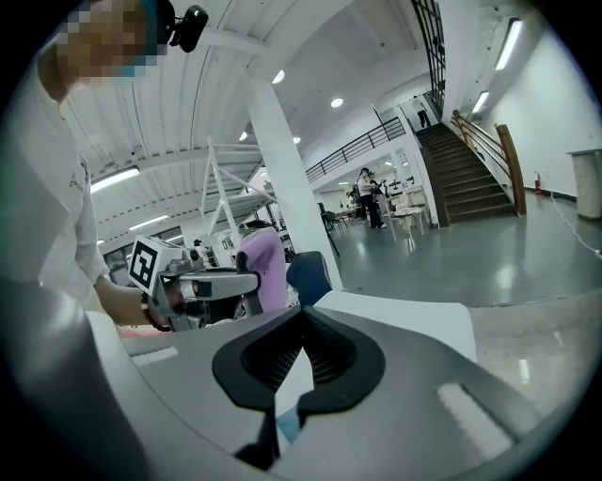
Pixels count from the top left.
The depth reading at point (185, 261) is 0.169 m.
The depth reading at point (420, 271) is 1.143 m.
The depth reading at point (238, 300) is 0.196 m.
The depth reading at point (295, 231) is 1.196 m.
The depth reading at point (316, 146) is 6.554 m.
